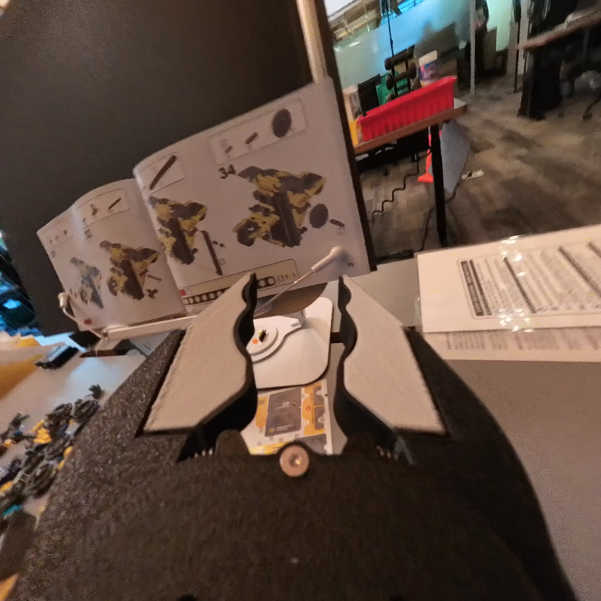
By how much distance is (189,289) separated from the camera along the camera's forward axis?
0.737 ft

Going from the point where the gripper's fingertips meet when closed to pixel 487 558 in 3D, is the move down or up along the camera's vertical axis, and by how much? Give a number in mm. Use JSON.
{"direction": "down", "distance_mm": 55}

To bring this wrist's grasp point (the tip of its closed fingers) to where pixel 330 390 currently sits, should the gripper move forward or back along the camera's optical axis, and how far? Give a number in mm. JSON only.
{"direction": "forward", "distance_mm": 132}

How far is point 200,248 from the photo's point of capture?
208mm

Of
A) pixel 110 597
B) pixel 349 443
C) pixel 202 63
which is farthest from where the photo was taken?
pixel 202 63

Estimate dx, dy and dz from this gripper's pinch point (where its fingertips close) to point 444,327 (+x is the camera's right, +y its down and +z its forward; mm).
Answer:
(167, 46, 140)

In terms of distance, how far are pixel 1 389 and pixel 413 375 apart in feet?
3.228

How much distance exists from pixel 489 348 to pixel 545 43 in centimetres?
422.1

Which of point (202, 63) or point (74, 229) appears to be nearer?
point (202, 63)

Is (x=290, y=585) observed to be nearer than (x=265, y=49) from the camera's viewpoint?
Yes

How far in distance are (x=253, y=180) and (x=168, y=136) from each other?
82 mm

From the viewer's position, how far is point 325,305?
0.406m

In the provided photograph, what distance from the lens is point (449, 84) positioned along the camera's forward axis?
106.3cm

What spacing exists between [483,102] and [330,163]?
20.878 feet

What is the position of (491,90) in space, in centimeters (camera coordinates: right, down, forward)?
(360.5, -395.9, 476.4)

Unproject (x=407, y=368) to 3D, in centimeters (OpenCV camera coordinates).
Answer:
(3.3, 2.1, 7.8)

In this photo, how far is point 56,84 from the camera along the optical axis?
0.721 feet

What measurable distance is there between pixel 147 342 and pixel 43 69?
40.5 centimetres

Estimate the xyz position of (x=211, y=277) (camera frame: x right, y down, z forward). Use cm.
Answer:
(-7.6, -1.9, 21.4)

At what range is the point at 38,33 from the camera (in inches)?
8.27

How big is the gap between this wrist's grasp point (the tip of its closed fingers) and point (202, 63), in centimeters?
16.6

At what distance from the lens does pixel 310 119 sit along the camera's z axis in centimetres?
16.4

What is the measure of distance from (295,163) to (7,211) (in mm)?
381

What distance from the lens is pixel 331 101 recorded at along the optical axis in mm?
158

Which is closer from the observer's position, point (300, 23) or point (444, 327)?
point (300, 23)

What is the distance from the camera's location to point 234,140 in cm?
17.7

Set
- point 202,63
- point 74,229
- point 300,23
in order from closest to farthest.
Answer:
1. point 300,23
2. point 202,63
3. point 74,229
